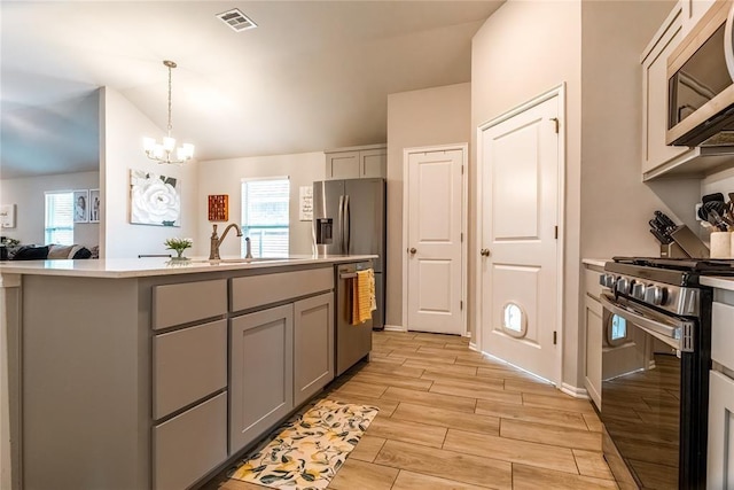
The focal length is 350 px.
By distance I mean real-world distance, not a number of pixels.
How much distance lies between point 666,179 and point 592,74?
83 centimetres

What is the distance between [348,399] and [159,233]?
476 centimetres

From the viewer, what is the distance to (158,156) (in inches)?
169

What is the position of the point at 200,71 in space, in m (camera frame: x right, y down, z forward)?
(-2.08, -2.16, 4.34)

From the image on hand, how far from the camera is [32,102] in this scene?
5016 millimetres

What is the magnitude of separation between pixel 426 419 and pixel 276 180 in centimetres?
487

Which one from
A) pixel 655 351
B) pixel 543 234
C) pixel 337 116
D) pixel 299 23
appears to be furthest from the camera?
pixel 337 116

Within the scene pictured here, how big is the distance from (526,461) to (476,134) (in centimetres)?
272

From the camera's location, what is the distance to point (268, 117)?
510 centimetres

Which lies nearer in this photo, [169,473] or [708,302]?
[708,302]

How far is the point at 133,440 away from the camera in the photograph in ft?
3.64

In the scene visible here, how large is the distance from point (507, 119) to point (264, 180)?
14.1 ft

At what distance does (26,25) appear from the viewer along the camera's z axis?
362 centimetres

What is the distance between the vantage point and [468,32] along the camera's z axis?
344 cm

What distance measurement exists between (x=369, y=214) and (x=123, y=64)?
3523mm

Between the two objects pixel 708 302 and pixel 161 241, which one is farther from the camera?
pixel 161 241

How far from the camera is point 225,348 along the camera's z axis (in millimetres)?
1435

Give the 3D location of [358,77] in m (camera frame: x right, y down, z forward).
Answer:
(-0.10, -2.02, 4.19)

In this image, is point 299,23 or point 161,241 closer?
point 299,23

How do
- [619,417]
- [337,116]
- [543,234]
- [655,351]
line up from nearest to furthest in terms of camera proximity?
[655,351], [619,417], [543,234], [337,116]

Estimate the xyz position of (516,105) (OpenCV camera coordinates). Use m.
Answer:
(1.23, -1.15, 2.85)

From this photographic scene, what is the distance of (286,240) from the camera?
19.5ft

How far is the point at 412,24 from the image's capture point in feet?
11.1
